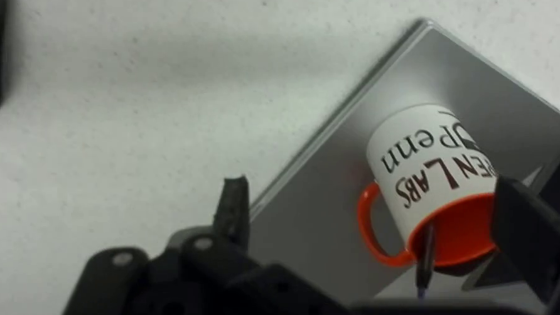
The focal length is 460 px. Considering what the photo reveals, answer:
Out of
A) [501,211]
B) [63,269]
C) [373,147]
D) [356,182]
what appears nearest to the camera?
[501,211]

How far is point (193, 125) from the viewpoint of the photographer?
0.36 m

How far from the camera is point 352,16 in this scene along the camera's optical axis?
324mm

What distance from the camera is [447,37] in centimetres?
33.8

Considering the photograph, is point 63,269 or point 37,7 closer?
point 37,7

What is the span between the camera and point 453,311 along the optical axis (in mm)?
95

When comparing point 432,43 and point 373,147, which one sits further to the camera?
point 373,147

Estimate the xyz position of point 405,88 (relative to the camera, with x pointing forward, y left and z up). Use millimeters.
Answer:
(358, -98, 54)

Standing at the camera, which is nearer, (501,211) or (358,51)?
(501,211)

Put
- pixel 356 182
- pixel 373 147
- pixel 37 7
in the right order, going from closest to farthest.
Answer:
pixel 37 7 → pixel 373 147 → pixel 356 182

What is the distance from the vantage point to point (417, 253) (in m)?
0.34

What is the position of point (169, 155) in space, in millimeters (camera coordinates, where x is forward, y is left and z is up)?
(380, 91, 2)

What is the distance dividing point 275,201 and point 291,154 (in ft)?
0.15

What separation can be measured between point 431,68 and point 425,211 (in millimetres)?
114

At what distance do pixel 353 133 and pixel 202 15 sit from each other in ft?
0.51

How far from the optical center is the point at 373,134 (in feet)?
1.25

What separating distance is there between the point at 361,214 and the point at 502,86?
15.8 cm

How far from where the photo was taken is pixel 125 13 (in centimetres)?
28.9

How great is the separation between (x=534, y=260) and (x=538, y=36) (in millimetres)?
302

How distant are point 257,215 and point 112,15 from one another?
0.22 metres

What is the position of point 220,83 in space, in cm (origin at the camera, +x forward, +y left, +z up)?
(34.1, 4.4, 5.5)

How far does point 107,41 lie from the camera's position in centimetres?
30.0

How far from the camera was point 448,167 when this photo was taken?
31.9cm
